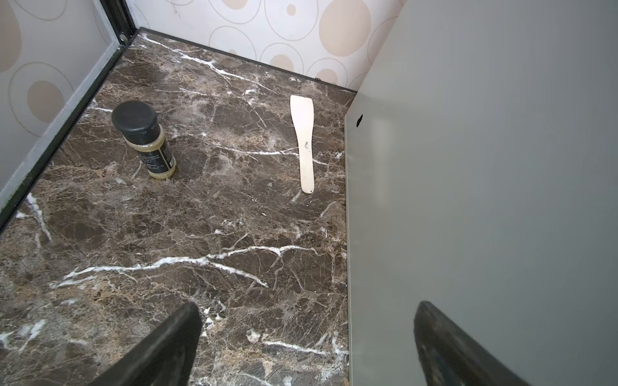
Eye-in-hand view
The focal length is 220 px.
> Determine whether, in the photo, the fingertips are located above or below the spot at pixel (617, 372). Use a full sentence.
The fingertips appear above the spot at pixel (617, 372) in the photo.
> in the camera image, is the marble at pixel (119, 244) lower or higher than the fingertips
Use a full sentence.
In the camera image, the marble at pixel (119, 244) appears higher than the fingertips.
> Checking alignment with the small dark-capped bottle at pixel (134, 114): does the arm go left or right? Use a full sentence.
For alignment with the small dark-capped bottle at pixel (134, 114), the direction of travel is left.
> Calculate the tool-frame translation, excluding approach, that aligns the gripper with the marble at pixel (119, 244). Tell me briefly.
Go 23.2 centimetres left and 8.8 centimetres down.
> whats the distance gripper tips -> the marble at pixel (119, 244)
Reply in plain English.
Straight-line range from the fingertips to the marble at pixel (119, 244): 29.3 centimetres.
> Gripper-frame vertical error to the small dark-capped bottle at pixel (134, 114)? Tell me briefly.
Go 5.4 centimetres up.
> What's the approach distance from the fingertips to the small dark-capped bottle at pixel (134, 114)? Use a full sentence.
Counting only the direction the gripper points, the small dark-capped bottle at pixel (134, 114) is ahead of the jaw tips by 18.6 centimetres.
